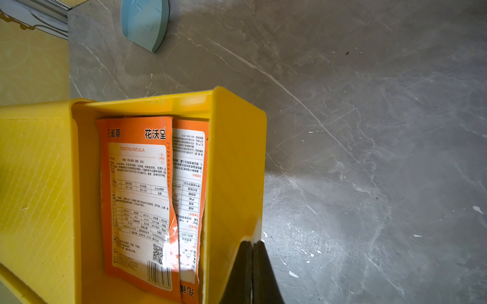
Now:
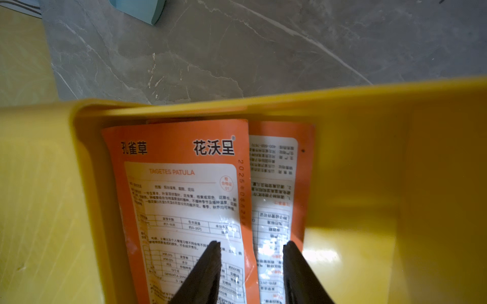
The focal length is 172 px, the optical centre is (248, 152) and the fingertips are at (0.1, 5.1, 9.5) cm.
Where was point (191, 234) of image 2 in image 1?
[141, 194]
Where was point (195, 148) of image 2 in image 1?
[145, 134]
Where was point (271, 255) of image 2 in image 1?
[189, 213]
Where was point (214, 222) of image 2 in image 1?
[154, 186]
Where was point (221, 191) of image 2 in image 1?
[159, 163]
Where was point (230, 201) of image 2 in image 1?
[163, 170]
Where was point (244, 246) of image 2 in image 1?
[169, 203]
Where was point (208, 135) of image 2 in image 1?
[152, 126]
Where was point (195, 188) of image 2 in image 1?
[144, 161]
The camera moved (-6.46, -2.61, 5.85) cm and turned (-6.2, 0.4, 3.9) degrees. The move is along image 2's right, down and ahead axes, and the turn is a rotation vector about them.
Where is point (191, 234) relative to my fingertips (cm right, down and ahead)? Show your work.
Same point in image 1: (141, 194)
Lens distortion: small
With the camera's turn undone = (141, 194) rotated by (6.2, -0.4, -3.9) degrees = (144, 182)
Shift in y = 182 - 234 = -52 px
Pixels from centre = 182 - 152 = 30 px
Depth = (focal length * move down - pixels from centre * move ahead) / shift = (172 * (-2.61) - 30 * 5.85) / (-52) = (-448.92 - 175.5) / (-52) = -624.42 / (-52) = 12.0 cm
Right of the camera: about -4.0 cm
Down from the camera: about 5.3 cm
From the fingertips = (right, down, depth) - fingertips = (-4.0, 5.3, 12.0) - (0.1, 5.1, 9.5) = (-4.1, 0.2, 2.5) cm
Would closing now pinch that exact spot? no
